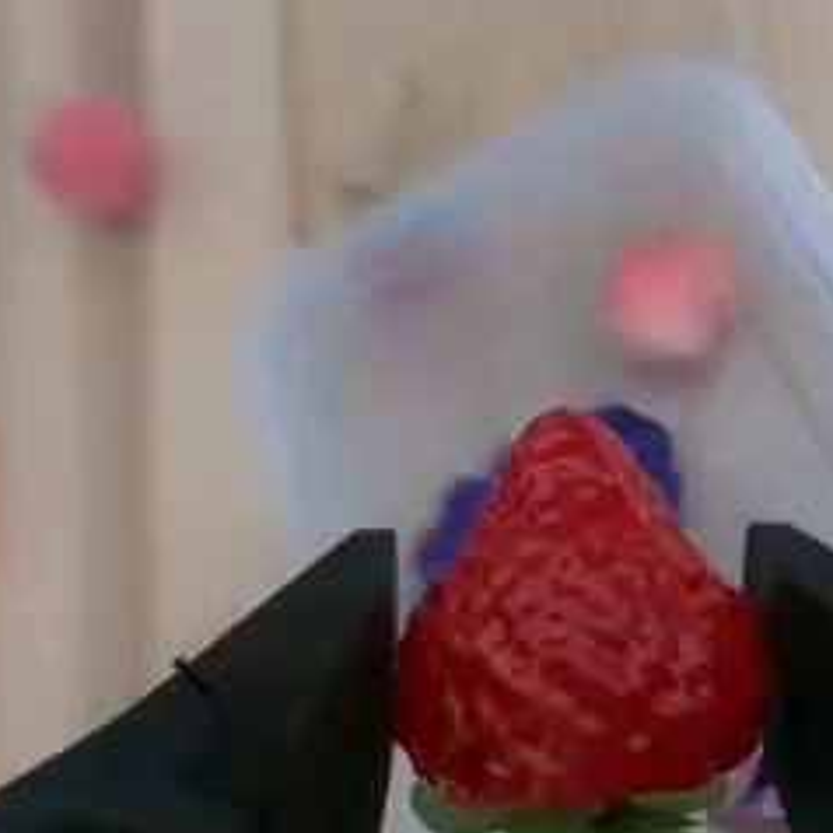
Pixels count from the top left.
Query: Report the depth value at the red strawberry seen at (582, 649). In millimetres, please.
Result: Roughly 89 millimetres
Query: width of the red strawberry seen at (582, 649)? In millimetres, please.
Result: Roughly 30 millimetres
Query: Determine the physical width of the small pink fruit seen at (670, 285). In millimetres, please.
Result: Roughly 28 millimetres
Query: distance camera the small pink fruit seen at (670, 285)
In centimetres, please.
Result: Roughly 24 centimetres
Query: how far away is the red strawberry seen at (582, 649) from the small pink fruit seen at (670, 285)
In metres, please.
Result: Roughly 0.16 metres
